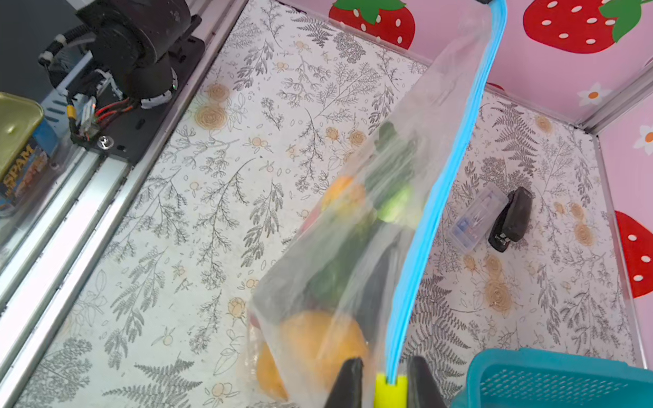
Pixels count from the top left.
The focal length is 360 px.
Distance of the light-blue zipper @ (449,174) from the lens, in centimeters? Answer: 11.7 cm
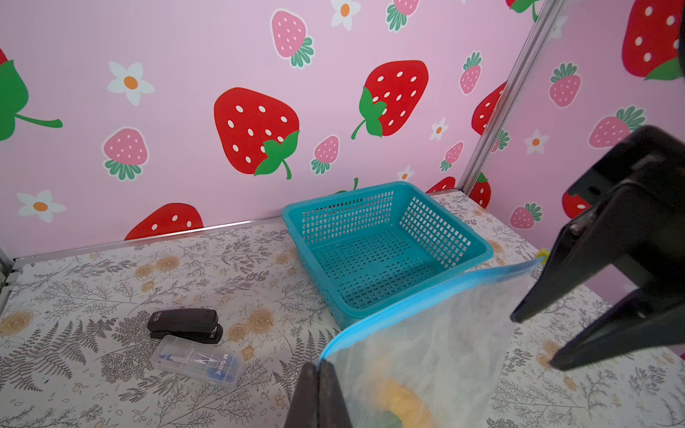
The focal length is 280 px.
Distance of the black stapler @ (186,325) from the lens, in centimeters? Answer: 38.9 cm
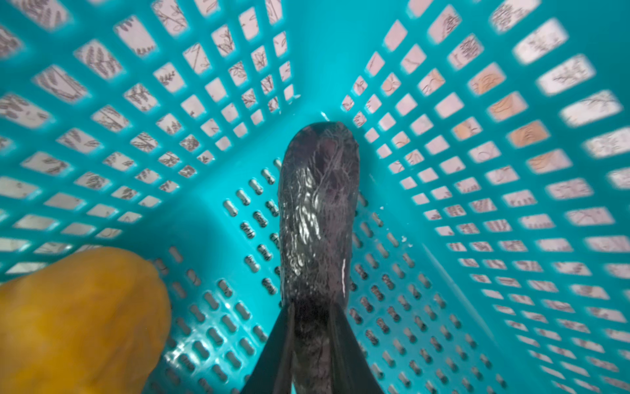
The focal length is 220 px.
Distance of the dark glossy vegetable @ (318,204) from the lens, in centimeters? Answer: 8.7 cm
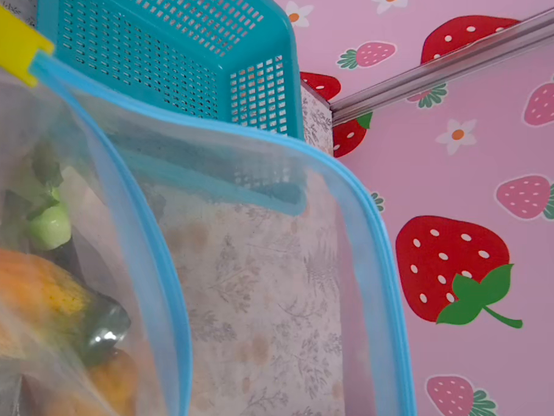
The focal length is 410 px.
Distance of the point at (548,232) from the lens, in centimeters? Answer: 72.6 cm
